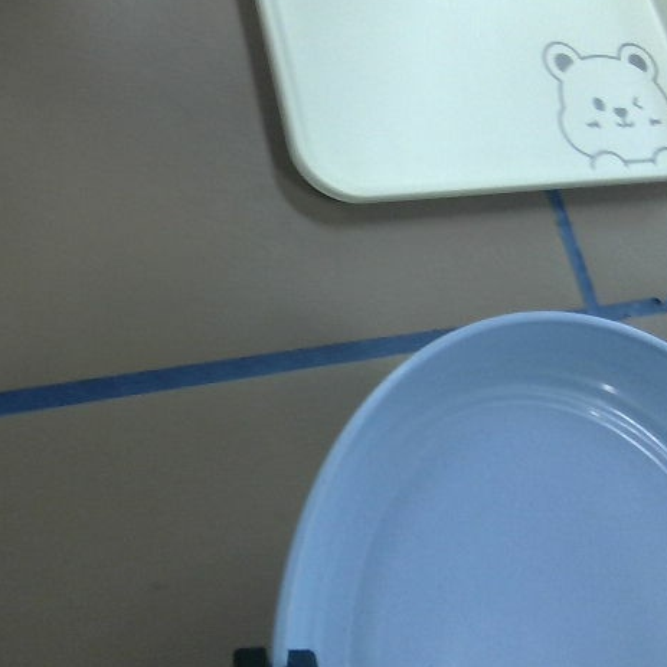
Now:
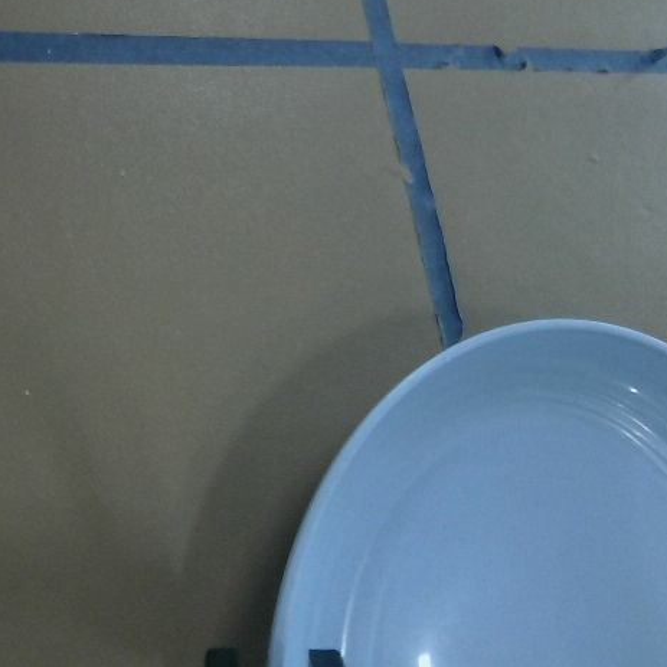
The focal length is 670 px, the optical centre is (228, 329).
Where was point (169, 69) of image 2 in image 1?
hidden
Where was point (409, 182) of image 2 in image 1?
hidden
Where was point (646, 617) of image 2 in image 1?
out of view
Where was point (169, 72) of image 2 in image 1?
hidden
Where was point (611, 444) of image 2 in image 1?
out of view
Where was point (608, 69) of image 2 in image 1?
out of view
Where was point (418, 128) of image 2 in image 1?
hidden
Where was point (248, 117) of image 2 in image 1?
hidden
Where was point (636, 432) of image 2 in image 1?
out of view
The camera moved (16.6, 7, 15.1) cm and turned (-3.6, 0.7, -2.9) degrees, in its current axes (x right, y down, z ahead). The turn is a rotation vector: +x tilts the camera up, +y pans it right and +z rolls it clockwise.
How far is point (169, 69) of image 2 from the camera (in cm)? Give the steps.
In image 1: hidden, so can't triangulate
Estimated depth: about 20.7 cm
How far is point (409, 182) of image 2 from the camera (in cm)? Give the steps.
In image 1: hidden, so can't triangulate
Estimated depth: about 22.6 cm
